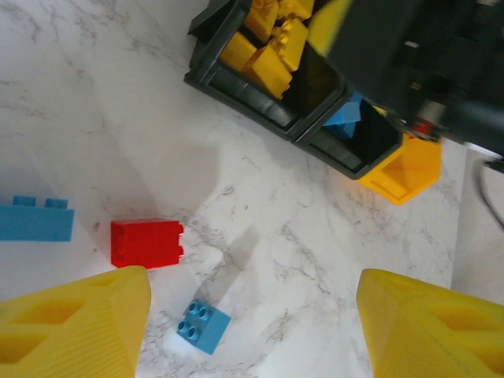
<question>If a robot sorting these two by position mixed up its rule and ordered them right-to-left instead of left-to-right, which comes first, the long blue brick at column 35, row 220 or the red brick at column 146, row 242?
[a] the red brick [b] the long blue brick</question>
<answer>a</answer>
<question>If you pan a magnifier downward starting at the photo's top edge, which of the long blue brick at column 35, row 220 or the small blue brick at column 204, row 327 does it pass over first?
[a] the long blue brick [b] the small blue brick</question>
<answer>a</answer>
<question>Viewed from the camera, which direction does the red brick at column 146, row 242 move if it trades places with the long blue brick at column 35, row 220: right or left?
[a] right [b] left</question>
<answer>b</answer>
